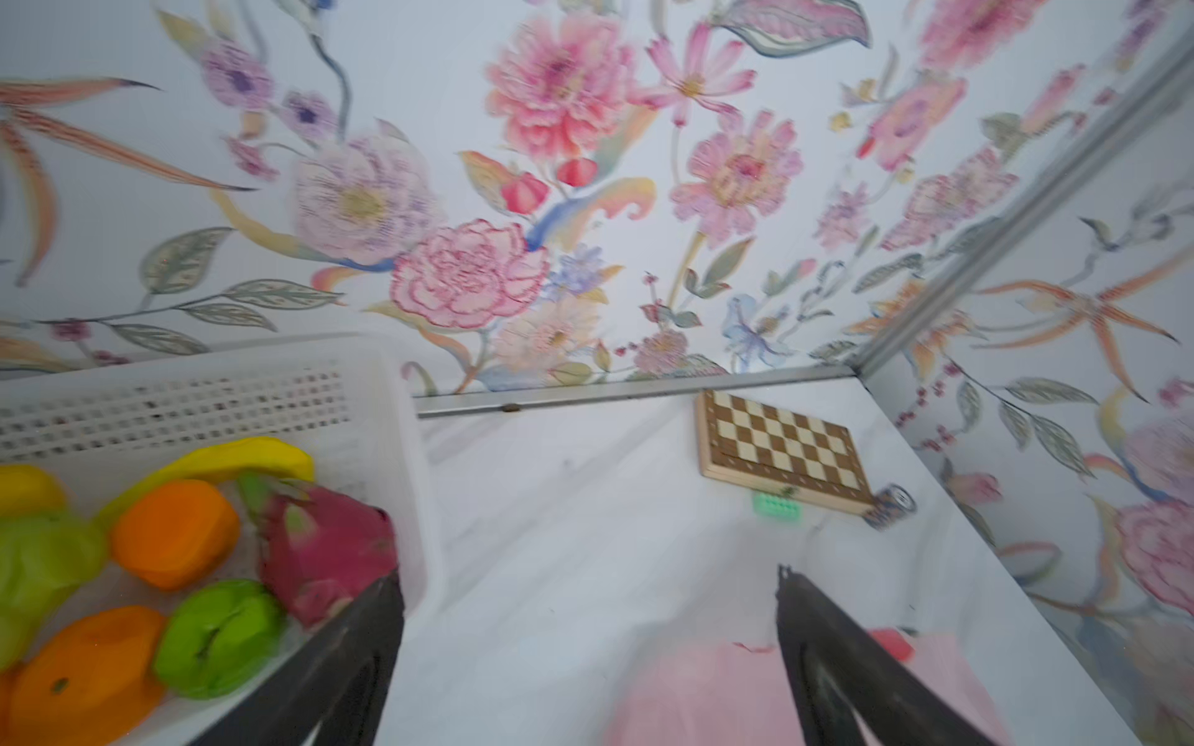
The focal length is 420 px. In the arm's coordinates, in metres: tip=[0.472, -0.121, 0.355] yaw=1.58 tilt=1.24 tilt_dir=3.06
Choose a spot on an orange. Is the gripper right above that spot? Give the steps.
Orange: pixel (176, 534)
Spot straight below the gripper: (480, 732)
Gap right in the picture ≈ -0.247 m
Gap up in the picture ≈ 0.099 m
Picture right, in the arm's axes = (cos(yaw), sin(yaw)) = (cos(1.58), sin(1.58)) = (-0.009, 1.000)
Picture up, in the arm's axes = (-sin(yaw), cos(yaw)) = (-1.000, -0.009)
Move = gap right · picture right + gap up · picture up = -0.247 · (-0.009, 1.000) + 0.099 · (-1.000, -0.009) = (-0.097, -0.248) m
Target = tip + move = (0.472, -0.121) + (-0.097, -0.248) = (0.375, -0.369) m
Length of the move = √((-0.097)² + (-0.248)²) = 0.266 m
Lined up (within 0.02 m)? 0.266 ≥ 0.02, so no
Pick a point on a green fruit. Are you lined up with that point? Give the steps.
Green fruit: pixel (221, 635)
Spot straight below the gripper: (480, 732)
Gap right in the picture ≈ -0.180 m
Gap up in the picture ≈ 0.039 m
Picture right, in the arm's axes = (cos(yaw), sin(yaw)) = (cos(1.58), sin(1.58)) = (-0.009, 1.000)
Picture up, in the arm's axes = (-sin(yaw), cos(yaw)) = (-1.000, -0.009)
Move = gap right · picture right + gap up · picture up = -0.180 · (-0.009, 1.000) + 0.039 · (-1.000, -0.009) = (-0.037, -0.180) m
Target = tip + move = (0.472, -0.121) + (-0.037, -0.180) = (0.435, -0.301) m
Length of the move = √((-0.037)² + (-0.180)²) = 0.184 m
Lined up (within 0.02 m)? 0.184 ≥ 0.02, so no
